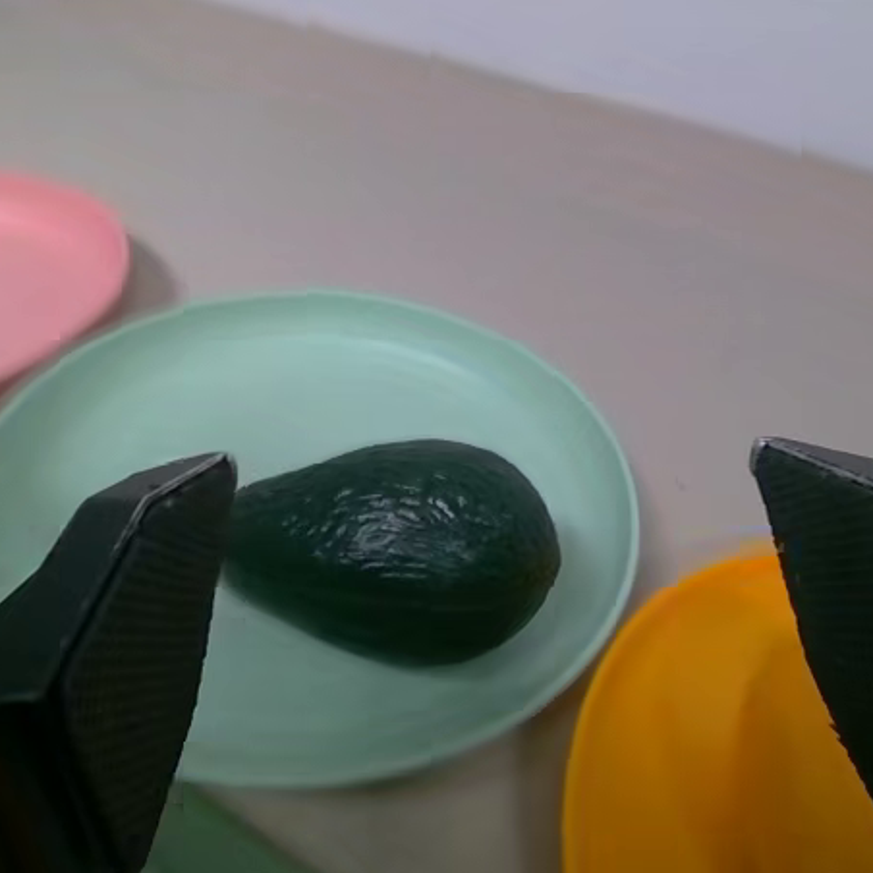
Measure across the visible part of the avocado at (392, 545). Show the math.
Physical size ≈ 5.3 cm
Edges: (382, 445), (404, 664)
Apparent size = √((404 - 382)² + (664 - 445)²) = 220 px
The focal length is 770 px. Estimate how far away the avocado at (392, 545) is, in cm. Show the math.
Distance = focal length · physical size / apparent size = 770 · 5.3 / 220 = 18.6 cm
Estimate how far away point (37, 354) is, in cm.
25.0
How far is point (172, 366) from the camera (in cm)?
27.1
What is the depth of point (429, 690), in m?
0.177
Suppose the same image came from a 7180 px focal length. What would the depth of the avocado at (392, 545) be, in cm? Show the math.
Distance = focal length · physical size / apparent size = 7180 · 5.3 / 220 = 173.0 cm
